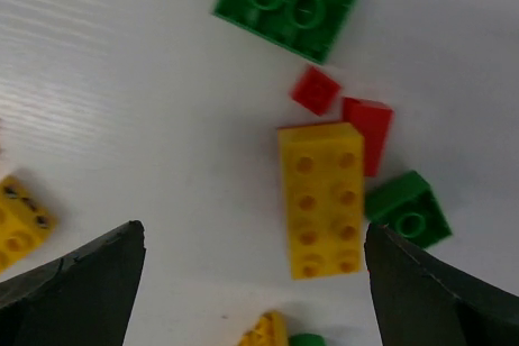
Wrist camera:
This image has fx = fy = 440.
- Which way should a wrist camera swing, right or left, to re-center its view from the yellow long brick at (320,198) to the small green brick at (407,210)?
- Right
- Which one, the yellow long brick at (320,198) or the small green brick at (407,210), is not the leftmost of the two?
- The small green brick
